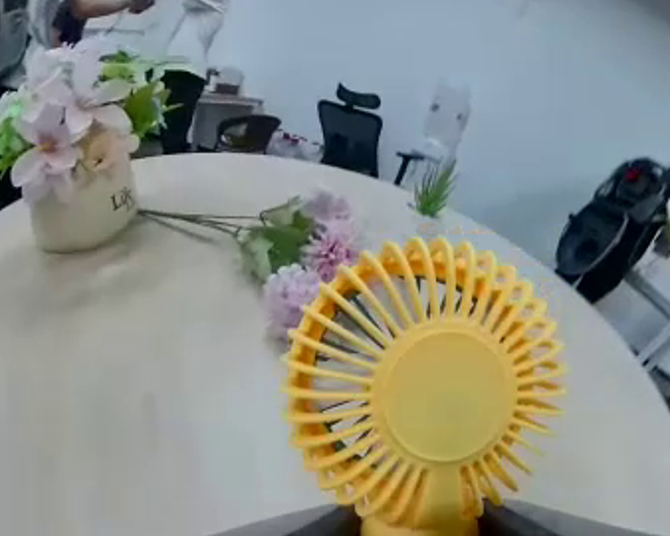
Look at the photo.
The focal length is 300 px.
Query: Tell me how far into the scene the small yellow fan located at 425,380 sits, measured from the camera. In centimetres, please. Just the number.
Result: 7.0
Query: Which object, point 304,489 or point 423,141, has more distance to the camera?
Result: point 423,141
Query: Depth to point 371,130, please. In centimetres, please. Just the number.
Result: 242.5
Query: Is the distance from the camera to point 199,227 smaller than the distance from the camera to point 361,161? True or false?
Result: True
